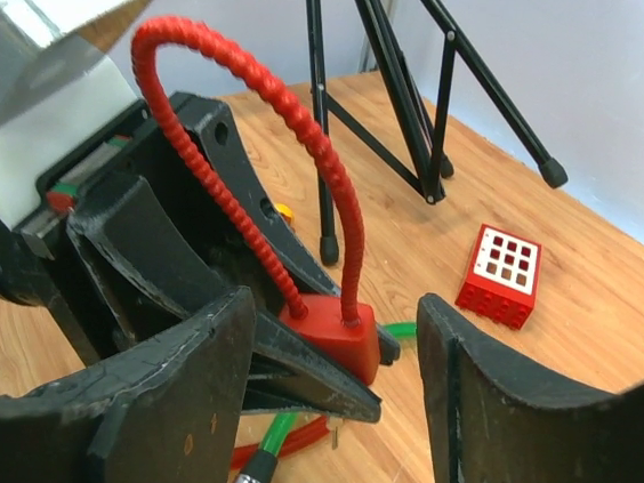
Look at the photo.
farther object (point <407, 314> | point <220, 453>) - Point <407, 314>
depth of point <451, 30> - 15.8 in
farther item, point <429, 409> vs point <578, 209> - Point <578, 209>
